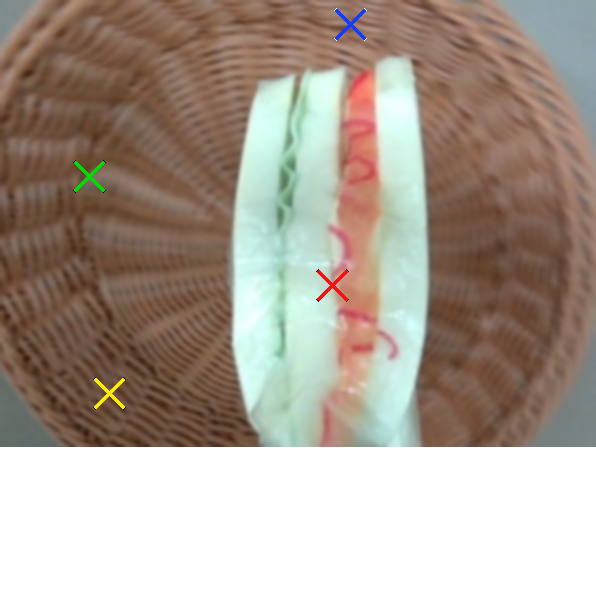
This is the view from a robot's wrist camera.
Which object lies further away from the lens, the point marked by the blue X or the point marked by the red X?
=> The point marked by the blue X.
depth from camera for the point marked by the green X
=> 32.4 cm.
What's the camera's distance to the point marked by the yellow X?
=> 33.2 cm.
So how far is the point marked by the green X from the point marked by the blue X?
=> 15.3 cm.
